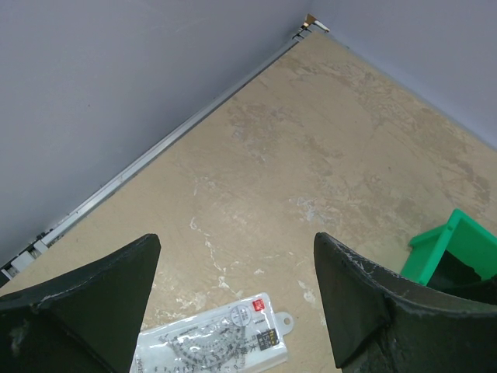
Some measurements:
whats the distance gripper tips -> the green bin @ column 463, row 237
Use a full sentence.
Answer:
Measured from the fingertips, the green bin is 390 mm away.
